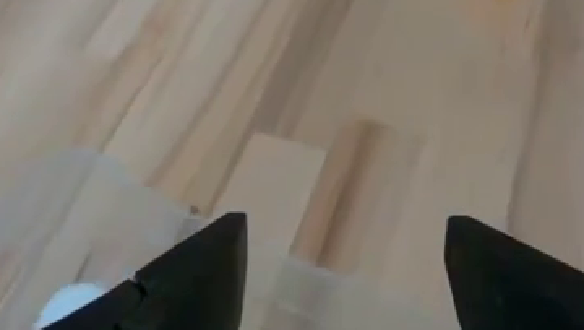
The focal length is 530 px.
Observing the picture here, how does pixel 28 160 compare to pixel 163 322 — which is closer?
pixel 163 322

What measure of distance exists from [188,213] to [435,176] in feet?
0.408

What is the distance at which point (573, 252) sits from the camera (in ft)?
0.786

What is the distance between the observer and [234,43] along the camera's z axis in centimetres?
31.0

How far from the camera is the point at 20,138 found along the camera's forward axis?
0.952 ft

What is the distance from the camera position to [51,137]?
0.289 metres

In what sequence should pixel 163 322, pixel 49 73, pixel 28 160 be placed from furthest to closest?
pixel 49 73, pixel 28 160, pixel 163 322

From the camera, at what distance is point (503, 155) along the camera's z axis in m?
0.265

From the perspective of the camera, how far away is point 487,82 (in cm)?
28.5

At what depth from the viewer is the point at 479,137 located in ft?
0.887

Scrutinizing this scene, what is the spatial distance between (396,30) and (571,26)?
0.102 metres

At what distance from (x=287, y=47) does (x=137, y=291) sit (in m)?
0.249

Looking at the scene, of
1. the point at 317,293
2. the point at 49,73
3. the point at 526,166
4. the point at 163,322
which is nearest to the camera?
the point at 163,322

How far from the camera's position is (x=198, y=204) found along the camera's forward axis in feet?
0.869

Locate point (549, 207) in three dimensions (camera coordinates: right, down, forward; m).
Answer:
(0.125, 0.020, 0.250)

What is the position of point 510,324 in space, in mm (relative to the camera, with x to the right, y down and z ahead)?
(33, 24, 79)

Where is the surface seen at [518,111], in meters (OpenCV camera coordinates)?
(0.121, -0.029, 0.276)

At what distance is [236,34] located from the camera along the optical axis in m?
0.313

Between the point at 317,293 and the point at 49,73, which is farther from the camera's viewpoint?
the point at 49,73

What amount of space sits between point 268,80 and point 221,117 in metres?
0.035

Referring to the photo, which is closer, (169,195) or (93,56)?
(169,195)

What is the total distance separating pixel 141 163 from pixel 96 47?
89mm

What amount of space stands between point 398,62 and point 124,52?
16.1cm
